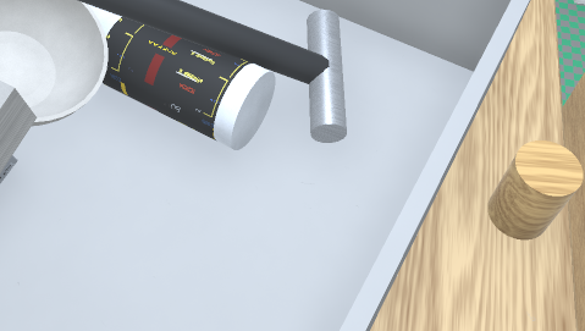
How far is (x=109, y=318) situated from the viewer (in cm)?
43.0

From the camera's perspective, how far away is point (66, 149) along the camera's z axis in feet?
1.626

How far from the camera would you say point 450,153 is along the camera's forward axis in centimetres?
37.1

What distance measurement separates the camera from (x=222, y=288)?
0.445 metres

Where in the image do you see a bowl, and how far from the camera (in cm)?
(22,40), 48.1 cm

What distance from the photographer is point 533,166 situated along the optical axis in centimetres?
44.0

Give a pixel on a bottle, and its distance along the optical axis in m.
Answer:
(187, 81), 0.464 m

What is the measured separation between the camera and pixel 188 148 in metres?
0.503

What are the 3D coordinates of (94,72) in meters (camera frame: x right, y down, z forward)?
(-0.143, -0.067, 0.469)

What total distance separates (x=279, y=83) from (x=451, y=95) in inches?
5.48

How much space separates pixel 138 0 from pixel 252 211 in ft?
0.548

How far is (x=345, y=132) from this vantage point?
48.9 cm

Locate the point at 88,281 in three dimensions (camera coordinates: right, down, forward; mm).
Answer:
(-136, 77, 442)

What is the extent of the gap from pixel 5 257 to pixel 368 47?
33.0cm

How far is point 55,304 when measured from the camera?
0.432m
